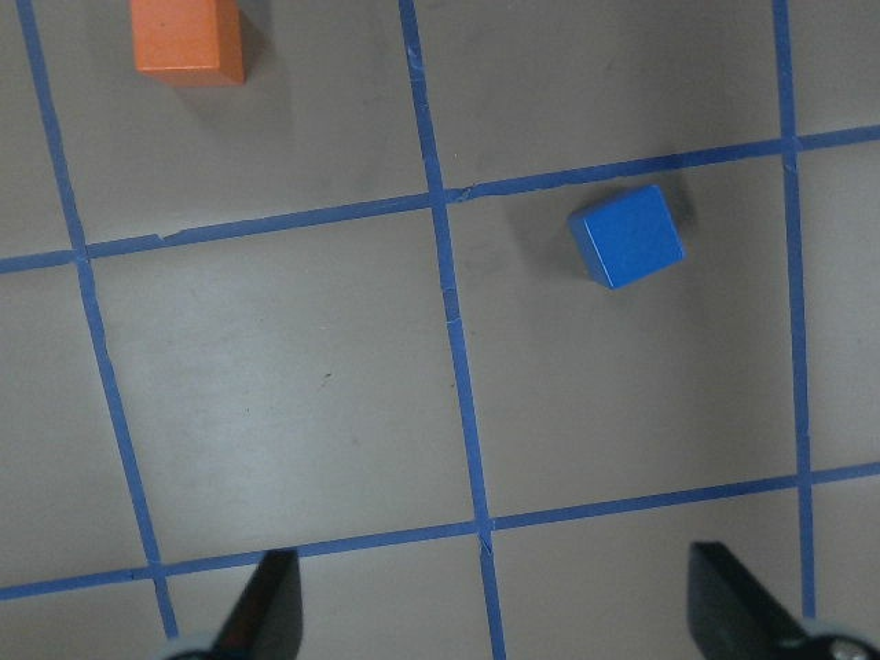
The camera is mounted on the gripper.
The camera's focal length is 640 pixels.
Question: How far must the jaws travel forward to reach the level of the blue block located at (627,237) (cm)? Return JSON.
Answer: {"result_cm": 23.8}

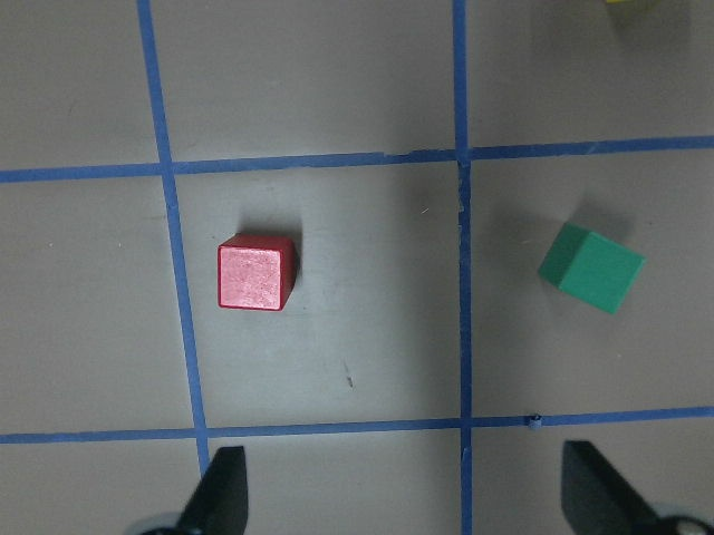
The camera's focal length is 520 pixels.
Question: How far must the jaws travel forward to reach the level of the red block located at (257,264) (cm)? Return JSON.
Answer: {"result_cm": 22.8}

